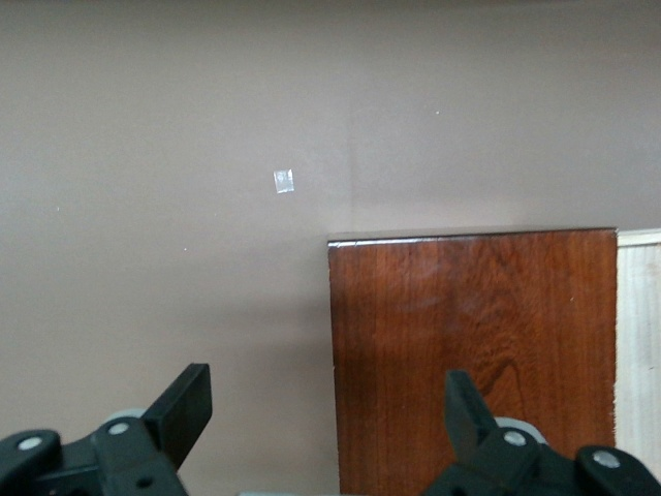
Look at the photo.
Question: Distance of point x=19, y=247 from the lens?
Answer: 556 millimeters

Question: Tell me the distance between the camera and point x=548, y=430.
Answer: 362 millimeters

Question: How far does the camera sit from point x=203, y=384?
Answer: 143 millimeters

